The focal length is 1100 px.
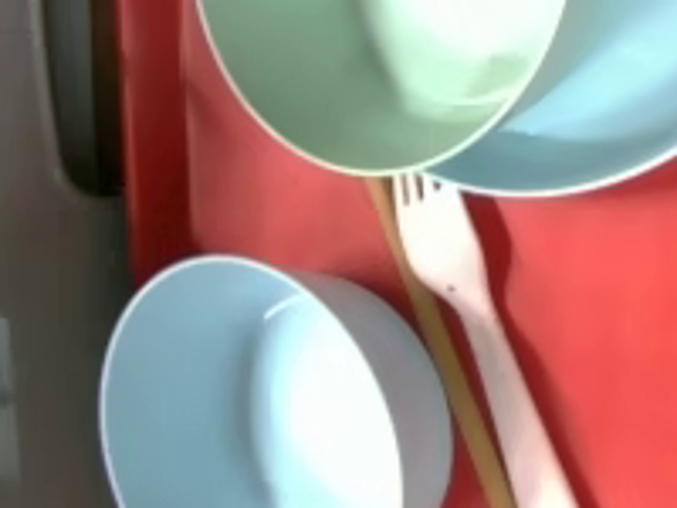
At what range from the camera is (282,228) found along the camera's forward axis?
37.6 centimetres

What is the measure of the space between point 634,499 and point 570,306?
0.193 ft

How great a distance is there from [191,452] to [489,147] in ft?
0.486

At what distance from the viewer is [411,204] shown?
0.331 meters

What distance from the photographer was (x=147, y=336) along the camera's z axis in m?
0.361

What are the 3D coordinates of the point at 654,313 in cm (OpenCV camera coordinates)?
(8.8, 1.6, 29.5)

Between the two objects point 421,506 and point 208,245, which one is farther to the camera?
point 208,245

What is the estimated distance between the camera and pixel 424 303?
336 mm

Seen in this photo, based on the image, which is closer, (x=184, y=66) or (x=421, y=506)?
(x=421, y=506)

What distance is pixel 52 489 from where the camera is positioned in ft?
1.329

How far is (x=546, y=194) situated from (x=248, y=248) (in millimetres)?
130

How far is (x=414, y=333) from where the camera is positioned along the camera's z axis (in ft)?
1.118

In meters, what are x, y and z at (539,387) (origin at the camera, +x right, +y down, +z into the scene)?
(0.060, 0.040, 0.320)

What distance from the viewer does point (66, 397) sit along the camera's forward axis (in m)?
0.406

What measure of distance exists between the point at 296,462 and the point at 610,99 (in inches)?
6.66

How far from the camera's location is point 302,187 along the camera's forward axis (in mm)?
368

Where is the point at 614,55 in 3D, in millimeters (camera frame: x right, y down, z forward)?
(74, -53, 288)

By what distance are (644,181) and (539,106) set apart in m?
0.036

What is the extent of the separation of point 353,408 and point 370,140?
9.8cm

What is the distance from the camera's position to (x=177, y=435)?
1.234ft
